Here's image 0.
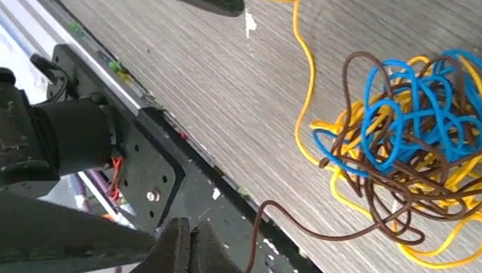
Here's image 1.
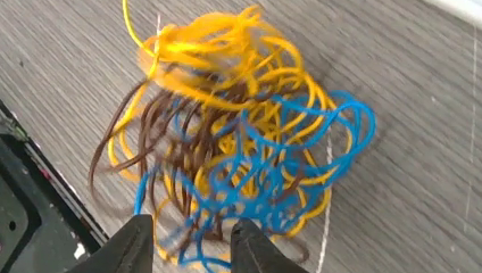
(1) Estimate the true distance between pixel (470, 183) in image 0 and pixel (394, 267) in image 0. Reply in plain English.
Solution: Straight-line distance, pixel (470, 183) in image 0 to pixel (394, 267) in image 0: 82 mm.
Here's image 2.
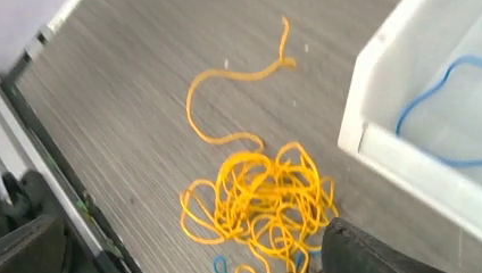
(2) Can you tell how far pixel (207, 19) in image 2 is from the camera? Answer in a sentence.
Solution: From the lens, pixel (207, 19) in image 2 is about 446 mm away.
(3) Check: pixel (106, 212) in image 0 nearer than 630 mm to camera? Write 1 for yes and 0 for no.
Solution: 1
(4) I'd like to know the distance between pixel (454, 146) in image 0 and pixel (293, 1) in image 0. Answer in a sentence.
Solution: The direct distance between pixel (454, 146) in image 0 and pixel (293, 1) in image 0 works out to 131 mm.
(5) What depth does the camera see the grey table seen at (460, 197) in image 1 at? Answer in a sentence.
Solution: The depth of the grey table seen at (460, 197) in image 1 is 190 mm.
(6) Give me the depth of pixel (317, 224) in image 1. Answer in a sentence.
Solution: Relative to the camera, pixel (317, 224) in image 1 sits at a depth of 213 mm.
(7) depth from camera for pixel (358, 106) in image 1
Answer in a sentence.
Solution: The photo places pixel (358, 106) in image 1 at a depth of 208 mm.
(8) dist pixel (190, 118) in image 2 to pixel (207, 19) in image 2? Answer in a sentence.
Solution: The real-world distance between pixel (190, 118) in image 2 and pixel (207, 19) in image 2 is approximately 98 mm.
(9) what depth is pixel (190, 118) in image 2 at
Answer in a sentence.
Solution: The estimated depth of pixel (190, 118) in image 2 from the camera is 408 mm.
